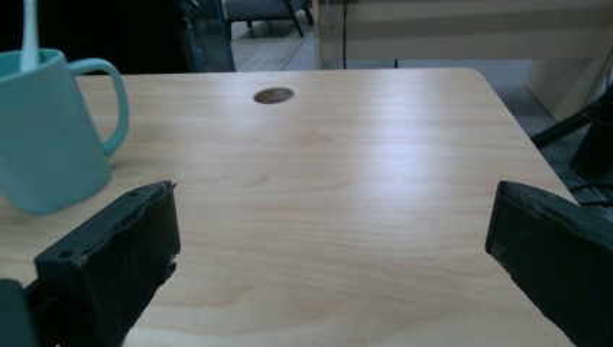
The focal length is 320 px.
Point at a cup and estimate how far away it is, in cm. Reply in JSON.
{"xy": [54, 151], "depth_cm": 22.0}
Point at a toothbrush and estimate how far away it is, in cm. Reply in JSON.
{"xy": [31, 54], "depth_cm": 23.0}
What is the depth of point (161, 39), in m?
1.361
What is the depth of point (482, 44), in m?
1.284
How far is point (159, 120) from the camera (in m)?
0.352
